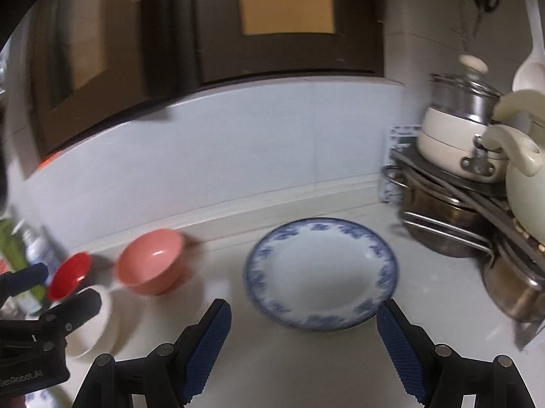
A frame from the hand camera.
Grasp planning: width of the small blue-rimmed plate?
204 mm
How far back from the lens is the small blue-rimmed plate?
319 mm
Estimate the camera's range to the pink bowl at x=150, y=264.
327 mm
